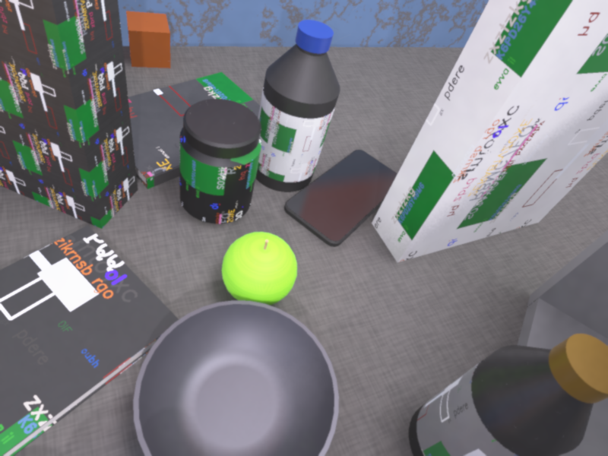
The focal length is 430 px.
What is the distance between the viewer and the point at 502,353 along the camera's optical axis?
0.810ft

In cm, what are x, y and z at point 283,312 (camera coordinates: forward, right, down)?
(32.1, -1.6, 6.4)

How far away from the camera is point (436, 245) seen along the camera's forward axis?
431 millimetres

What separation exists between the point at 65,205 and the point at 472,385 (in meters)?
0.341

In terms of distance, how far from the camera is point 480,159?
0.330 meters

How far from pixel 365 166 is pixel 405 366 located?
0.234 m

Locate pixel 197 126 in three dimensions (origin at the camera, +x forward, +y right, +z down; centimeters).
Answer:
(33.7, -8.4, -8.0)

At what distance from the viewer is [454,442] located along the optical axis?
0.265 m

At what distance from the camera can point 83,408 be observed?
28.3 centimetres

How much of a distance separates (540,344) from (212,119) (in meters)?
0.341

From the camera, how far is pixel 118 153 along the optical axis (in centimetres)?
35.0

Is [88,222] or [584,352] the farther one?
[88,222]

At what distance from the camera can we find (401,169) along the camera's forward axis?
389mm

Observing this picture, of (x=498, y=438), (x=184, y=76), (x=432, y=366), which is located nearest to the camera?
(x=498, y=438)

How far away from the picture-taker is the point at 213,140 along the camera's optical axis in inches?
13.01

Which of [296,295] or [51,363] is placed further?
[296,295]

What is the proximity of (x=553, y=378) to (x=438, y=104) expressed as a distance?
21.1cm
